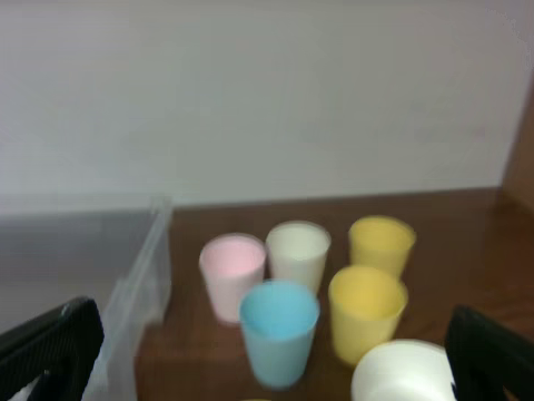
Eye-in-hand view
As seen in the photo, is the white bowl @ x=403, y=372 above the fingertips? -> no
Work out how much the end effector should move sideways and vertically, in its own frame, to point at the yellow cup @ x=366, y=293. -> right: 0.109 m / down: 0.194 m
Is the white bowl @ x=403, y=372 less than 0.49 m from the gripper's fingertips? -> yes
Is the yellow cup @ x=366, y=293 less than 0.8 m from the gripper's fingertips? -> yes
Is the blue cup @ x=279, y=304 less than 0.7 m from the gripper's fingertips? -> yes
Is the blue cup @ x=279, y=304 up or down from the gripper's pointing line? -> down
